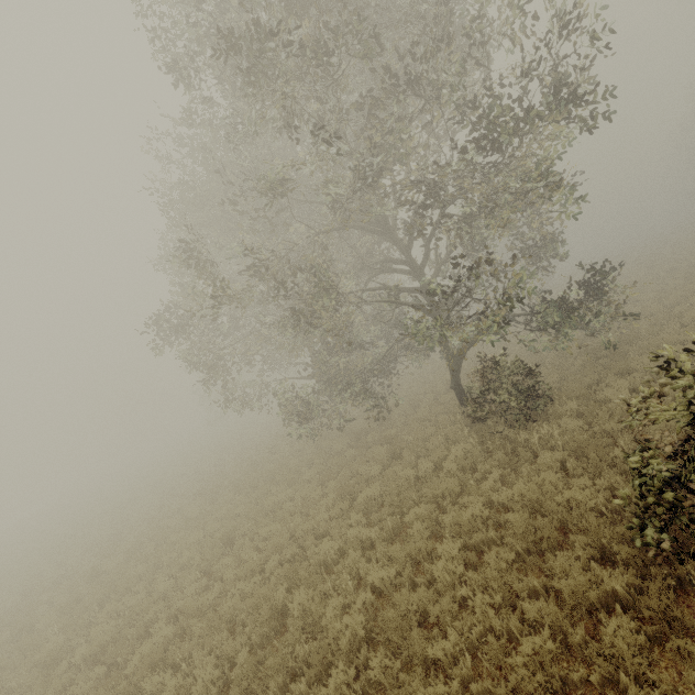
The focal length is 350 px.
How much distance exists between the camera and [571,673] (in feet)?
13.9

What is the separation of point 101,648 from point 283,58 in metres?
14.5

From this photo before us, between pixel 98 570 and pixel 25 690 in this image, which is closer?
pixel 25 690

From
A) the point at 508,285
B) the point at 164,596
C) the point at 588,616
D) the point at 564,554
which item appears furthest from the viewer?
the point at 164,596

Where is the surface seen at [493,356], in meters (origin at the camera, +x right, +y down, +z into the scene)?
(4.63, 0.31, 11.19)

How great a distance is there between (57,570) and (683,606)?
23171mm

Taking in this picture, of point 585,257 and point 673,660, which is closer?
point 673,660

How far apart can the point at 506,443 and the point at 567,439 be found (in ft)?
4.78

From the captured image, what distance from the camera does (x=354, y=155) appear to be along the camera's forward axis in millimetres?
10233

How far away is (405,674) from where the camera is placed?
5.38m

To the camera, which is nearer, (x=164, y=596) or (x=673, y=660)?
(x=673, y=660)

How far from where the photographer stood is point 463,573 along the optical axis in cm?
673

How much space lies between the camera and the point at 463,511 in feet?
24.9

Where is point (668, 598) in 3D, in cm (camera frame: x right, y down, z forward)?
(408, 321, 447)

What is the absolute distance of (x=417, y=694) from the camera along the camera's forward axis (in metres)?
4.60

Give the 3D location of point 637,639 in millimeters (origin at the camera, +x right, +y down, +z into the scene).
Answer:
(3499, 3529, 4237)

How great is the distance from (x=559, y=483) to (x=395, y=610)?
4155 mm

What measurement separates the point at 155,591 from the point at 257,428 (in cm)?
2203

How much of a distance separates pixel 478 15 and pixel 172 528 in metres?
20.3

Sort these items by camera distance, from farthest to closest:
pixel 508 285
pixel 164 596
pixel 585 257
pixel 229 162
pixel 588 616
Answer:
pixel 585 257 → pixel 229 162 → pixel 164 596 → pixel 508 285 → pixel 588 616
